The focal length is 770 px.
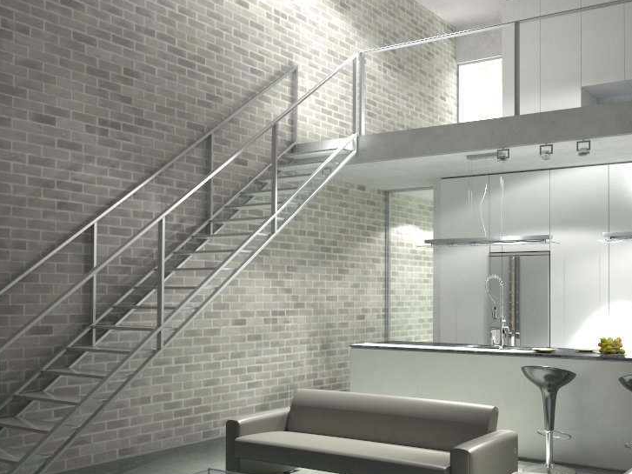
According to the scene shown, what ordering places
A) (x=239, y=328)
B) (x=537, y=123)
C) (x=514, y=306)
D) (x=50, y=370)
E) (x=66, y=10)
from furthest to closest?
(x=514, y=306), (x=239, y=328), (x=537, y=123), (x=66, y=10), (x=50, y=370)

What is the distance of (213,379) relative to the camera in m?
8.04

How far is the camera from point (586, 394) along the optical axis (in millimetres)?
6648

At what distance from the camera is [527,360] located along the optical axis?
6988 millimetres

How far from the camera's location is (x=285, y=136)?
362 inches

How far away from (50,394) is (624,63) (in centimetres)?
856

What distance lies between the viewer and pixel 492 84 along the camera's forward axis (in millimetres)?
12669

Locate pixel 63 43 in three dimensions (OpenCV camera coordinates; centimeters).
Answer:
(-214, -165, 677)

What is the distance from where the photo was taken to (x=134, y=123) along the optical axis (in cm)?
735

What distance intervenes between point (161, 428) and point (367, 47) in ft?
19.6

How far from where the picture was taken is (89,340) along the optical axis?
6.78 m

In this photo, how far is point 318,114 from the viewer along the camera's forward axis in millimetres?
9747

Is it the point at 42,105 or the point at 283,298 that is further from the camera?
the point at 283,298

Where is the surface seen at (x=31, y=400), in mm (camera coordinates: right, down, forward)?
(-2289, 1320, 6276)

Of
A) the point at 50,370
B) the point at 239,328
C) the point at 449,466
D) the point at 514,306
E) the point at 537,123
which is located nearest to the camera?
the point at 449,466

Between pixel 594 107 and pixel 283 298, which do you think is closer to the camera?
pixel 594 107

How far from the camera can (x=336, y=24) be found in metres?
10.2

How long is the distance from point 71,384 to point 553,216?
18.2ft

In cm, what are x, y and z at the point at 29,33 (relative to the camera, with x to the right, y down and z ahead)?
(-234, -165, 650)

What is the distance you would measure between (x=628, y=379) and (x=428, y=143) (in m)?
3.40

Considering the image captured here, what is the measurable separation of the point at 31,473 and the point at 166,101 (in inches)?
143

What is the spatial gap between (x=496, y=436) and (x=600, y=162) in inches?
173

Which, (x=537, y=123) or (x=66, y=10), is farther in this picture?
(x=537, y=123)
